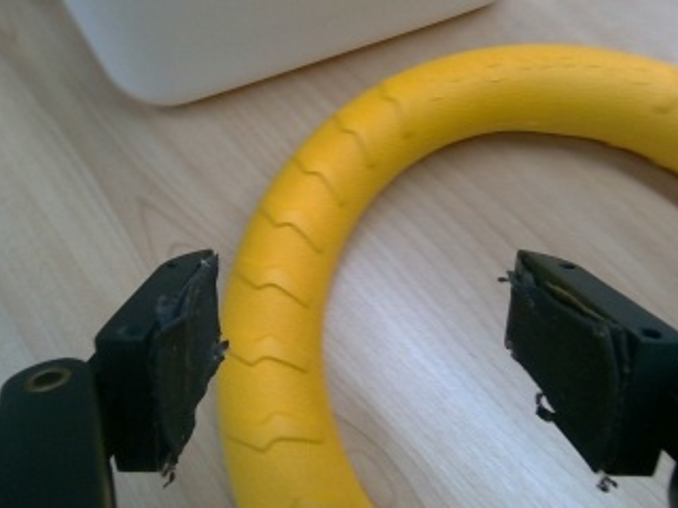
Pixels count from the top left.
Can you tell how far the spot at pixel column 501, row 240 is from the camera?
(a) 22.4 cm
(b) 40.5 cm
(a) 22.4 cm

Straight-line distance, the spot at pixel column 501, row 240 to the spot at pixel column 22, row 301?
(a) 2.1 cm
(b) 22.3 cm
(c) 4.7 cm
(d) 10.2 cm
(b) 22.3 cm

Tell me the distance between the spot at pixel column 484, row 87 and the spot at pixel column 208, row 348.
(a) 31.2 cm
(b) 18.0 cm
(b) 18.0 cm

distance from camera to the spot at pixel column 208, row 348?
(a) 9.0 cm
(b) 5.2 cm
(a) 9.0 cm

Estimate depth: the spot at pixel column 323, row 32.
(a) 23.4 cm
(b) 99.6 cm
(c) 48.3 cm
(a) 23.4 cm

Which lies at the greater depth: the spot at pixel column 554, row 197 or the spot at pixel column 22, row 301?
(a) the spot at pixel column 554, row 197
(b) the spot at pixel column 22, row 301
(a) the spot at pixel column 554, row 197

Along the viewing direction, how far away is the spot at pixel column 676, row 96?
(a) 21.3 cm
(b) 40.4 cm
(a) 21.3 cm

